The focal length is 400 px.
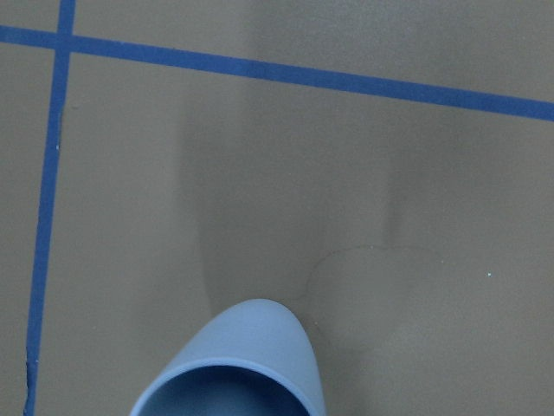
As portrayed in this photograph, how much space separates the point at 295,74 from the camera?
232 millimetres

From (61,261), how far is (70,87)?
11.0 cm

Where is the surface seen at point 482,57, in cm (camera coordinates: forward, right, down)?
(22.3, 11.5, -8.3)

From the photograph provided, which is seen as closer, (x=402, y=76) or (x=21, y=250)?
(x=402, y=76)

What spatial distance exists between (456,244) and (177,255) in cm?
17.0

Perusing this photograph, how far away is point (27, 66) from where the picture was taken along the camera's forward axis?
246 mm

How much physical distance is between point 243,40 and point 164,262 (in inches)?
5.64

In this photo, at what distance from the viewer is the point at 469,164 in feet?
0.755

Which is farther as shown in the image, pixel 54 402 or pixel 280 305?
pixel 54 402

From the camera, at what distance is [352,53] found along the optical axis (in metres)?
0.229

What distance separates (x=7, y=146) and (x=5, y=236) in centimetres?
5.8

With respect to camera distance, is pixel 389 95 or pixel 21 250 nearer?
pixel 389 95

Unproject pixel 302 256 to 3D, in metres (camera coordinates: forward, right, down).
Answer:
(0.245, 0.016, 0.031)

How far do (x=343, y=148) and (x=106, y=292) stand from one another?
175mm

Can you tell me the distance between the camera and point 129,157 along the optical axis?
9.70 inches

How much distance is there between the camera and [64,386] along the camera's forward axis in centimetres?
26.9

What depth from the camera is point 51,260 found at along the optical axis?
259mm

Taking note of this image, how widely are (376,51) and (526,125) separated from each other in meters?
0.094

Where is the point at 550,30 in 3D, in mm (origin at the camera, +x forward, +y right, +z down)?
(218, 150, -97)

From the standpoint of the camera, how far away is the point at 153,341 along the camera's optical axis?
0.850 feet

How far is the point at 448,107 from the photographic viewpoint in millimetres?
228
